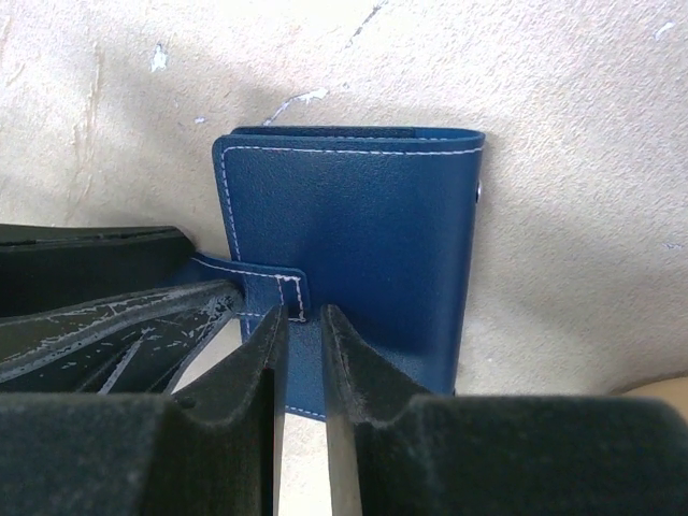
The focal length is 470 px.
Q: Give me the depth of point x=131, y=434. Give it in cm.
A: 3.2 cm.
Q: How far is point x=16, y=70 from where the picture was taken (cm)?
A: 16.5 cm.
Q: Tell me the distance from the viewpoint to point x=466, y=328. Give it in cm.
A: 15.9 cm.
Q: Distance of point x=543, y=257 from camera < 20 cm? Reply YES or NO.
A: YES.
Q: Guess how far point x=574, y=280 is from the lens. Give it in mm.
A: 143 mm.
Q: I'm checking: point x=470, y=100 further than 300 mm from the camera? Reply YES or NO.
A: NO.
